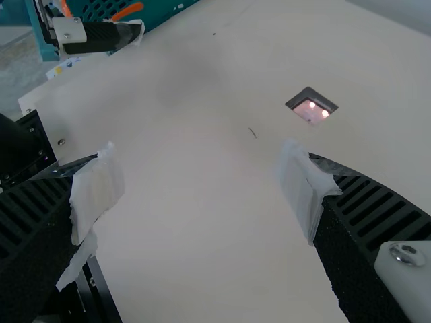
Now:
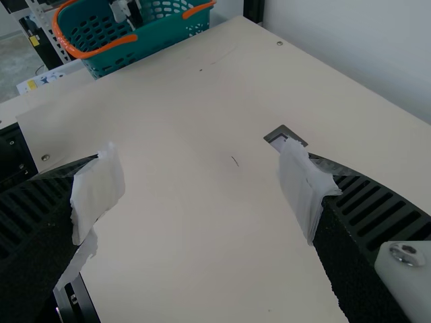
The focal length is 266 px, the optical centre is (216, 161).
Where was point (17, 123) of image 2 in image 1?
[35, 110]
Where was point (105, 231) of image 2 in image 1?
[119, 215]
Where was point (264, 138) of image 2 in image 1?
[287, 104]
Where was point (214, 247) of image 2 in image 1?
[230, 229]
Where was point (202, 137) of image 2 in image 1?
[216, 109]
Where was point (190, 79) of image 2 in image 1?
[203, 45]
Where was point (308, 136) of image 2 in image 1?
[338, 98]
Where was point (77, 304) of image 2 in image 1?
[95, 287]
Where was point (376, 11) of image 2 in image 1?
out of view
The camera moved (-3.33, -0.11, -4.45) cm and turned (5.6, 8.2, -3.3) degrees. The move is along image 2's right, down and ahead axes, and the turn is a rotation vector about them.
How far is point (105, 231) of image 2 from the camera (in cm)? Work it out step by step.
In image 1: (119, 215)
Lens distortion: small
With the camera's turn undone = (119, 215) rotated by (-5.6, -8.2, 3.3) degrees = (66, 240)
Disparity in x = 66 - 105 = -39 px
Pixels from centre = 66 - 216 = -150 px
Depth = (focal length * move right - pixels from centre * move ahead) / disparity = (266 * (-3.33) - (-150) * (-4.45)) / (-39) = (-885.78 - 667.5) / (-39) = -1553.28 / (-39) = 39.8 cm
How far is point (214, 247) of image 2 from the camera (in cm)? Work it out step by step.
In image 1: (230, 229)
Lens distortion: small
With the camera's turn undone = (230, 229) rotated by (-5.6, -8.2, 3.3) degrees = (187, 257)
Disparity in x = 187 - 214 = -27 px
Pixels from centre = 187 - 216 = -29 px
Depth = (focal length * move right - pixels from centre * move ahead) / disparity = (266 * (-3.33) - (-29) * (-4.45)) / (-27) = (-885.78 - 129.05) / (-27) = -1014.83 / (-27) = 37.6 cm
